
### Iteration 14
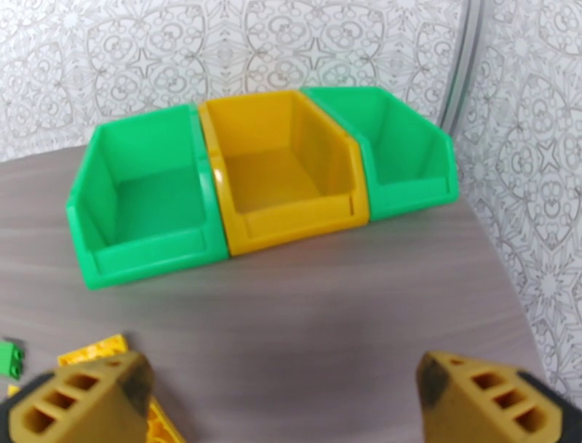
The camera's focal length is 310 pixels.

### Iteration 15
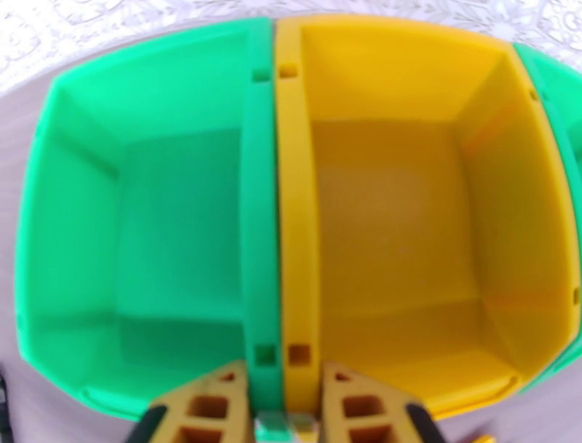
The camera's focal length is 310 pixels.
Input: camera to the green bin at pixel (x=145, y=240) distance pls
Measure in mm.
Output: 168
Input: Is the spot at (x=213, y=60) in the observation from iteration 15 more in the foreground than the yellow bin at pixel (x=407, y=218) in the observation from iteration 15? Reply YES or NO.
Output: YES
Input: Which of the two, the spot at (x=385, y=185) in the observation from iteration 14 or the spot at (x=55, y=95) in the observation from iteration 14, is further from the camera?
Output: spot at (x=55, y=95) in the observation from iteration 14
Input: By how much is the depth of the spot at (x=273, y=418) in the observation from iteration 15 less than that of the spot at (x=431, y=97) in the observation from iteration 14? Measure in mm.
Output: 339
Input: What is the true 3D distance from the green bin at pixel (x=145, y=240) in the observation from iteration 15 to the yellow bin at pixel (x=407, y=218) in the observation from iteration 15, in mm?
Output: 151
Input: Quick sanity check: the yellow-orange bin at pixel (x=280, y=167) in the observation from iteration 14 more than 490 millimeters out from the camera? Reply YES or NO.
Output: NO
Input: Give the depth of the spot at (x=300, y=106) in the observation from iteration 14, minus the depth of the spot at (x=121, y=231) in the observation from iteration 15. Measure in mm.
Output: 146
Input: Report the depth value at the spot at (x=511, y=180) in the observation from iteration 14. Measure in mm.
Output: 319
